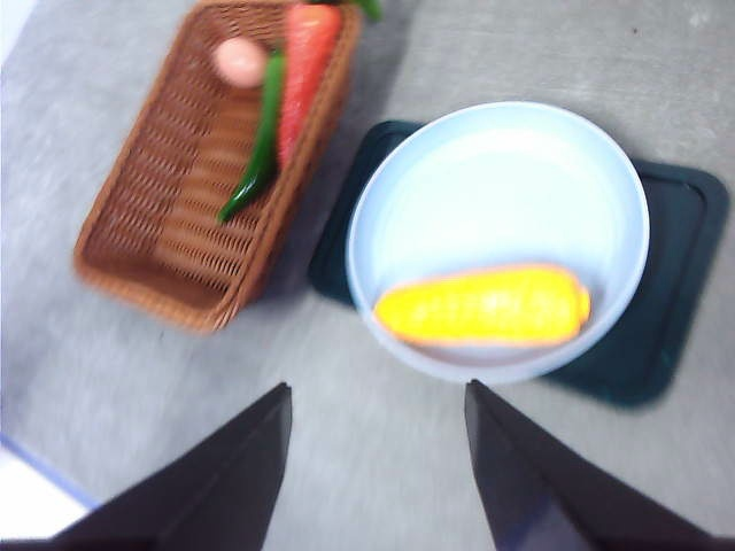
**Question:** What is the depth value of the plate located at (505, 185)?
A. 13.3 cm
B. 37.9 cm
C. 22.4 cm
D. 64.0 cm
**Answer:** B

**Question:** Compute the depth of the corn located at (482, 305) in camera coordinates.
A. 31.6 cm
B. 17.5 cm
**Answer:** A

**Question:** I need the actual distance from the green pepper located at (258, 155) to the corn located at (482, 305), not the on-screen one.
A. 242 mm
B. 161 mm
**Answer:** A

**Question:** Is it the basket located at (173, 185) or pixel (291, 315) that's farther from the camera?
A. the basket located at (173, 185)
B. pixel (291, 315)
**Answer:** A

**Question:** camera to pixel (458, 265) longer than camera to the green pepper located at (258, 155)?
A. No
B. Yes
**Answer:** A

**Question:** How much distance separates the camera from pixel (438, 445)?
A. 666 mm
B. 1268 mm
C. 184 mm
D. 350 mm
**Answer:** D

